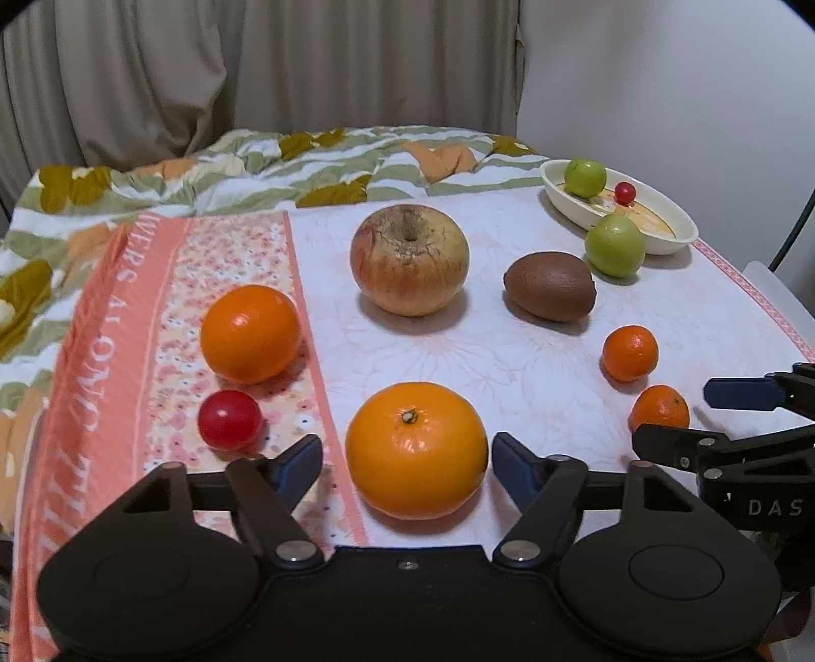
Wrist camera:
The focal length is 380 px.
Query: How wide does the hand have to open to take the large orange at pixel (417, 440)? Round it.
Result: 2 inches
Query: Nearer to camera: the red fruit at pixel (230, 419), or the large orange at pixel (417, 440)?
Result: the large orange
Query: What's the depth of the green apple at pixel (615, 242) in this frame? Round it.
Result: 11 inches
